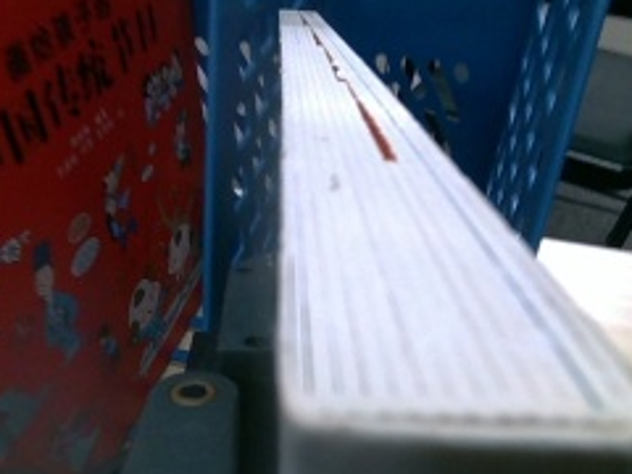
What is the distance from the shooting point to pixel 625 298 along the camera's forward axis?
348 mm

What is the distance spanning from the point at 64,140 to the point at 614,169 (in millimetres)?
984

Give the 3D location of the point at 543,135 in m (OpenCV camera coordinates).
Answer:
(0.064, -0.029, 0.170)

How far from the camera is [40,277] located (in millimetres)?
178

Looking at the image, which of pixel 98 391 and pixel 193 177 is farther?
pixel 193 177

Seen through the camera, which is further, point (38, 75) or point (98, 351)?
point (98, 351)

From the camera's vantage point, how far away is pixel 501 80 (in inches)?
9.32

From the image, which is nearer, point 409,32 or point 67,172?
point 67,172

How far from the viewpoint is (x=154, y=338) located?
26.6cm

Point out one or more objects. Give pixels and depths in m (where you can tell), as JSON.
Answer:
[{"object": "white book", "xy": [406, 269]}, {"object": "red book", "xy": [14, 177], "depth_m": 0.160}]

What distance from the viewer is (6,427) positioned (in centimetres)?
17.4

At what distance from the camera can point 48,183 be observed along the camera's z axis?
175 millimetres

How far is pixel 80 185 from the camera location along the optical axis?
0.191 meters

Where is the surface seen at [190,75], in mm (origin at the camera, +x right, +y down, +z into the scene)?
(-57, -73, 259)

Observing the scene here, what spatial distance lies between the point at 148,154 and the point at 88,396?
0.101m

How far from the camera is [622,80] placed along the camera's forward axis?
1.154m

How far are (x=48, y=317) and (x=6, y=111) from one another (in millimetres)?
69
